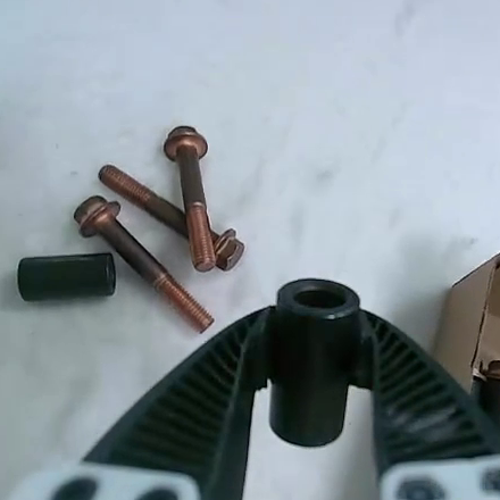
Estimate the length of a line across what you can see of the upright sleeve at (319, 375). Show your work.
Physical size ≈ 4.2 cm
Opposite edges: (317, 446), (323, 280)
Size in pixels = √((323 − 317)² + (446 − 280)²) = 166 px
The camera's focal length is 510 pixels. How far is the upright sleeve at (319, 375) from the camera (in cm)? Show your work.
Distance = focal length × physical size / size in pixels = 510 × 4.2 / 166 = 12.9 cm
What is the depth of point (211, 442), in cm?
8.8
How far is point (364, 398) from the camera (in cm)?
23.8
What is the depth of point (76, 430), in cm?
20.1
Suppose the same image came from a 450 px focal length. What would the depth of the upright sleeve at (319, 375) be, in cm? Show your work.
Distance = focal length × physical size / size in pixels = 450 × 4.2 / 166 = 11.4 cm
